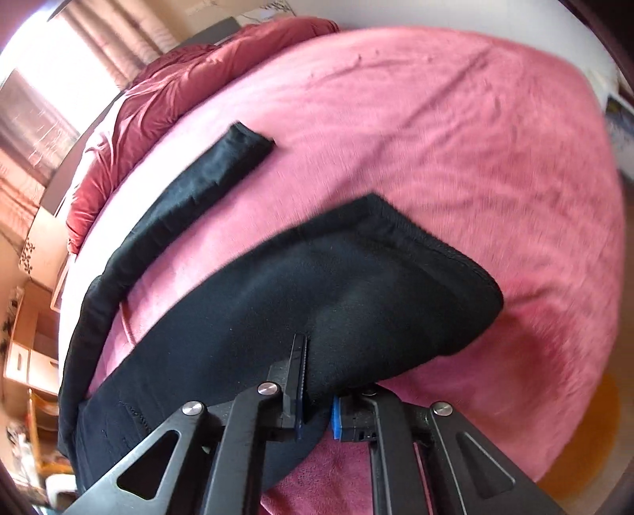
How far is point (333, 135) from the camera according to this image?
228 millimetres

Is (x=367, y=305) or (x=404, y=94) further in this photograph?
(x=404, y=94)

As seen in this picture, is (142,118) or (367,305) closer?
(367,305)

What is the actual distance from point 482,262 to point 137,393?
30.6 centimetres

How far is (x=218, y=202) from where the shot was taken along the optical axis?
0.249 m

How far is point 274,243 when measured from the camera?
0.179 m

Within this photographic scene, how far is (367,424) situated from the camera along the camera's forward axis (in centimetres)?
6.7

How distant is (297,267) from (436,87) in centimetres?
30.2

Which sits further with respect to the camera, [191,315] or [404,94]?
[404,94]

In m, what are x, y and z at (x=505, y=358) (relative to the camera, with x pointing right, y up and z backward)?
(0.102, -0.044, -0.096)

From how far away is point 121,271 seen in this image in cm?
24.8

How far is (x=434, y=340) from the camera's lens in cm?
10.1

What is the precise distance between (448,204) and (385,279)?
0.081 metres

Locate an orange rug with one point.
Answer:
(587, 444)

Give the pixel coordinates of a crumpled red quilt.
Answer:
(178, 75)

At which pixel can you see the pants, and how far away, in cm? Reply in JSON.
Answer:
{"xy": [357, 301], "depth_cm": 12.0}

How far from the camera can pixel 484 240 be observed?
127 mm

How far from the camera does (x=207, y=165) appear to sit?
0.271m

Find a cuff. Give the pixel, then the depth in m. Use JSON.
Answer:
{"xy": [246, 143], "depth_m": 0.252}

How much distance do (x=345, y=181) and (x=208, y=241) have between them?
141mm

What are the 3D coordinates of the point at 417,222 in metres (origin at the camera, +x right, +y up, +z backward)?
(0.069, 0.036, -0.151)
